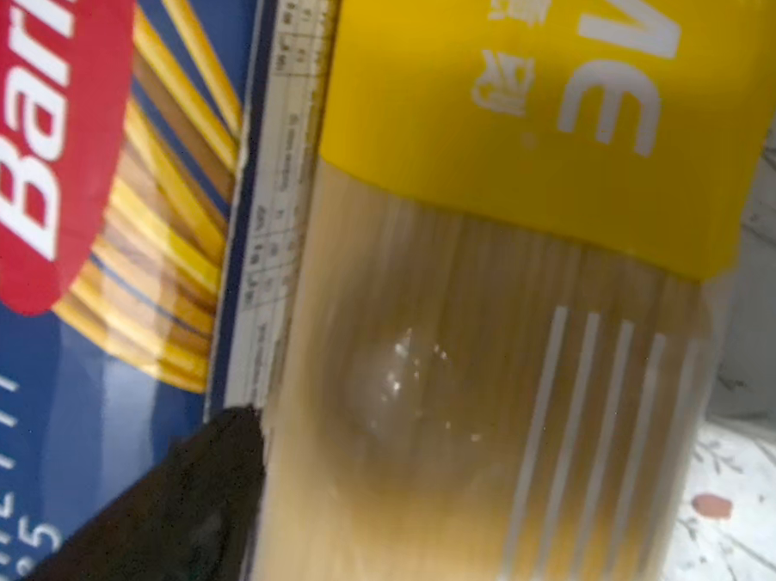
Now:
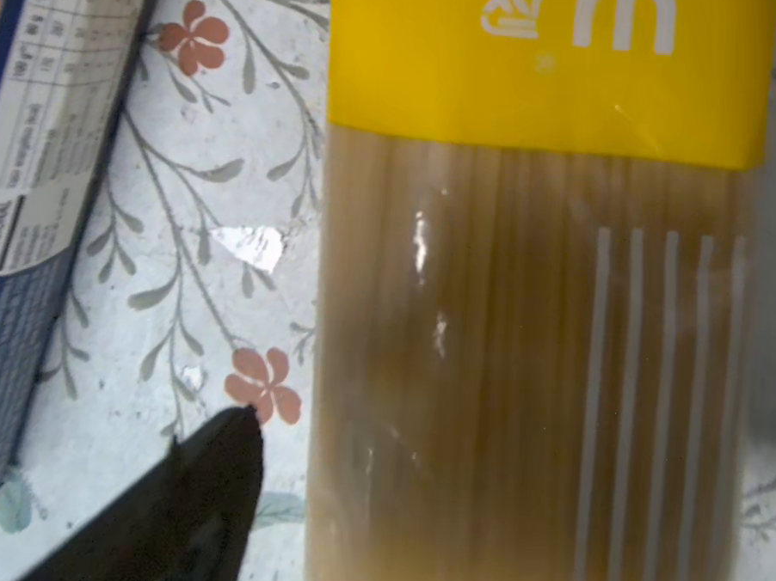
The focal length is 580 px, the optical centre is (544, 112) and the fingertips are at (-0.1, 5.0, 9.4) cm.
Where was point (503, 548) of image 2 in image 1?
out of view
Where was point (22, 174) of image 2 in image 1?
[260, 389]
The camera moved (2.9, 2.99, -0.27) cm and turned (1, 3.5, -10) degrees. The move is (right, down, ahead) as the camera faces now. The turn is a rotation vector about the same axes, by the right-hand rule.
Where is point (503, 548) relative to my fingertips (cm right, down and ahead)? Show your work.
Match in image 1: out of view, so can't triangulate
Depth by eye ≈ 8.9 cm
Right of the camera ≈ -0.6 cm
Down from the camera ≈ 6.3 cm
Offset = (right, down, depth) − fingertips = (-0.6, 6.3, 8.9) − (-0.1, 5.0, 9.4) = (-0.5, 1.3, -0.5) cm
Is that point where the fingertips would close? yes
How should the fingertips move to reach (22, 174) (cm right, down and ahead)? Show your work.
Match in image 1: (260, 389)
Lens distortion: small
Without the rotation = (260, 389) rotated by (-1, -3.5, 10) degrees = (165, 352)
Disparity in y = 352 − 174 = 178 px
Pixels from centre = 352 − 112 = 240 px
Depth = (focal length × move down − pixels from centre × move ahead) / disparity = (580 × 2.99 − 240 × (-0.27)) / 178 = (1734.2 − (-64.8)) / 178 = 1799 / 178 = 10.1 cm
Right of the camera = (x − centre x) × depth / focal length = (22 − 544) × 10.1 / 580 = -9.1 cm
Down from the camera = (y − centre y) × depth / focal length = (174 − 112) × 10.1 / 580 = 1.1 cm
Offset = (right, down, depth) − fingertips = (-9.1, 1.1, 10.1) − (-0.1, 5.0, 9.4) = (-9.0, -3.9, 0.7) cm
Is that point where the fingertips would close? no
